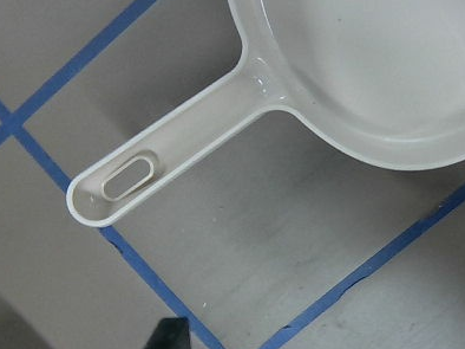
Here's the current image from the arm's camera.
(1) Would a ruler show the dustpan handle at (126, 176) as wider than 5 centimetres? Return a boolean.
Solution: false
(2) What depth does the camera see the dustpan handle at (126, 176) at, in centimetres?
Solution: 30.6 centimetres.
